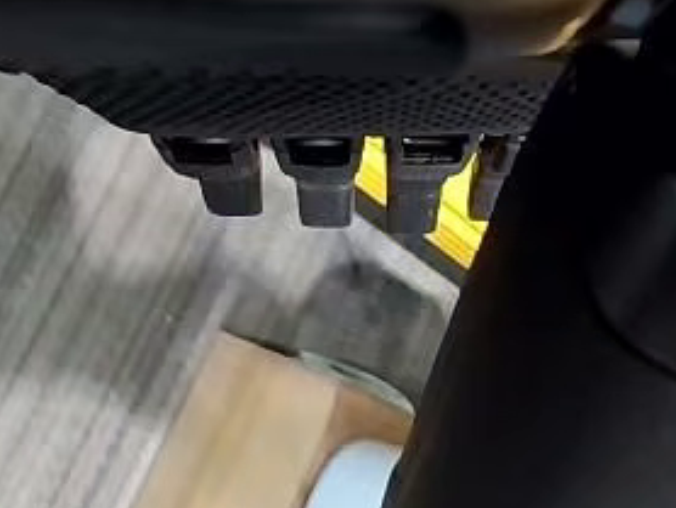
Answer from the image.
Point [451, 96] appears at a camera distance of 90 millimetres.
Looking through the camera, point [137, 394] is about 577 millimetres away.
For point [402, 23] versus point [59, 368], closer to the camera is point [402, 23].
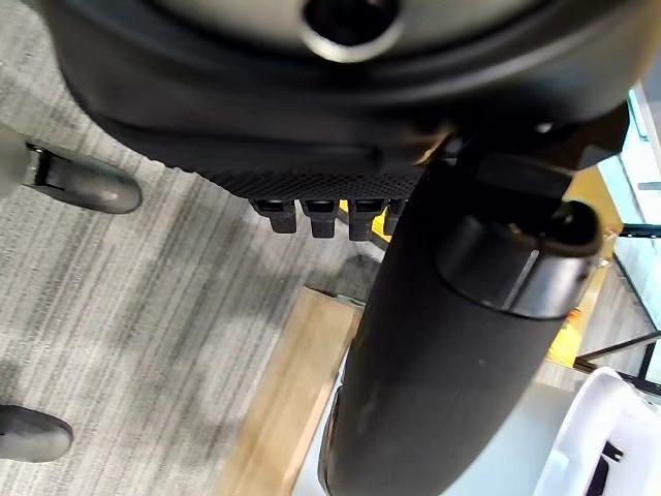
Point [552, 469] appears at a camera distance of 229 millimetres.
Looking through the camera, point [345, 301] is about 551 millimetres away.
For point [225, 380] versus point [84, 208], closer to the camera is point [84, 208].
